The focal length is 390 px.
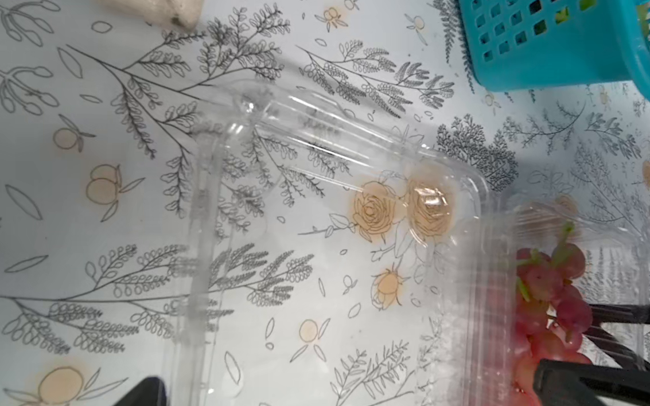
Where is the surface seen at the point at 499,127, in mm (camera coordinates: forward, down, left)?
(264, -51, -125)

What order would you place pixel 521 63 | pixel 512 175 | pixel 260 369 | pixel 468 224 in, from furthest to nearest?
1. pixel 512 175
2. pixel 468 224
3. pixel 521 63
4. pixel 260 369

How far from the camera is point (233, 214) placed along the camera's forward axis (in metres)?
0.168

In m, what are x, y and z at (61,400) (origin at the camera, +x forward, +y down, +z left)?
(0.137, 0.059, 0.085)

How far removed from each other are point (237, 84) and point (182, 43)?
0.087 ft

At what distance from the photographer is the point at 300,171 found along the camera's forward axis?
7.28 inches

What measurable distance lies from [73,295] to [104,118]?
0.193ft

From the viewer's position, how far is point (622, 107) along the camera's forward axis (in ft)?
1.200

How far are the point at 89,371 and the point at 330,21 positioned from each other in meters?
0.175

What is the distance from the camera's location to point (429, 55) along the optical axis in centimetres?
23.4

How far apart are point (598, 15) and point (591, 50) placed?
0.050 ft

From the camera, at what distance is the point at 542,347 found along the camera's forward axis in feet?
0.698

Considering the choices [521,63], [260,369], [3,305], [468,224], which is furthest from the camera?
[468,224]

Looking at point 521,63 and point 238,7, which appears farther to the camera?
point 521,63

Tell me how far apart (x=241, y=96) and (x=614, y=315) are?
9.97 inches

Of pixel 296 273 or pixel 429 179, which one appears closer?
pixel 296 273

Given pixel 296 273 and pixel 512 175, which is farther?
pixel 512 175

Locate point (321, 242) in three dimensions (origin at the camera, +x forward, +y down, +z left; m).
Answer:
(0.188, 0.017, 0.001)

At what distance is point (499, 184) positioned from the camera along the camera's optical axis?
25.8 cm

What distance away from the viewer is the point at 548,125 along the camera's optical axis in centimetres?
29.5

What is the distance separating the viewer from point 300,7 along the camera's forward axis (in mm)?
191

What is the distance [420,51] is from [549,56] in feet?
0.237

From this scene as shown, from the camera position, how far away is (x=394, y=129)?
0.216m
